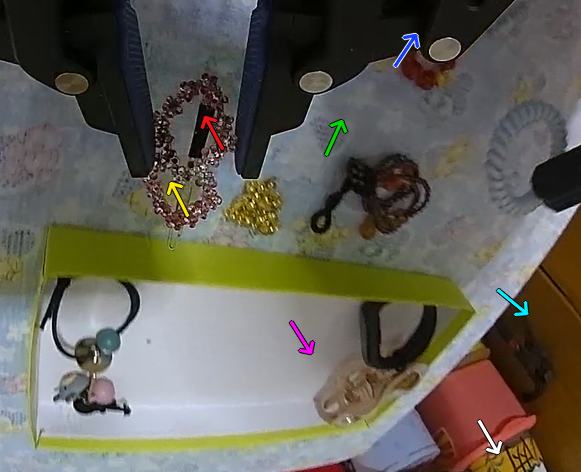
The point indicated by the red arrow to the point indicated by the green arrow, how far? 84 millimeters
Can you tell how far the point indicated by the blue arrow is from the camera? 77 millimeters
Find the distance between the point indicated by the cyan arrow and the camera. 870 millimeters
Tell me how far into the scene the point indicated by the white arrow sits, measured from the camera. 754 millimeters
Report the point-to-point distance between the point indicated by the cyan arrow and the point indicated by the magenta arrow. 796 millimeters
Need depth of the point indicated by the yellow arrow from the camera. 132 millimeters
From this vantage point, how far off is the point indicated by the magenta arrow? 290 millimeters
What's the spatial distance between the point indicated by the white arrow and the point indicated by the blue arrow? 937 millimeters
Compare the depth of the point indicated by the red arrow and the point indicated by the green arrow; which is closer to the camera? the point indicated by the red arrow
